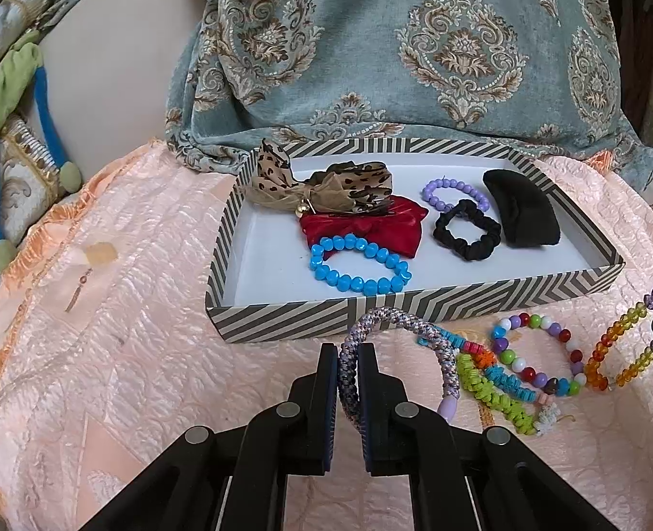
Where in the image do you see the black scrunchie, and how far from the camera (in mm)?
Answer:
(469, 230), 245 millimeters
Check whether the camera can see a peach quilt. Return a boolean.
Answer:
True
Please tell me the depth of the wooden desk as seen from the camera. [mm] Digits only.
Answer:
Not visible.
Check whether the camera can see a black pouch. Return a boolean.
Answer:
True
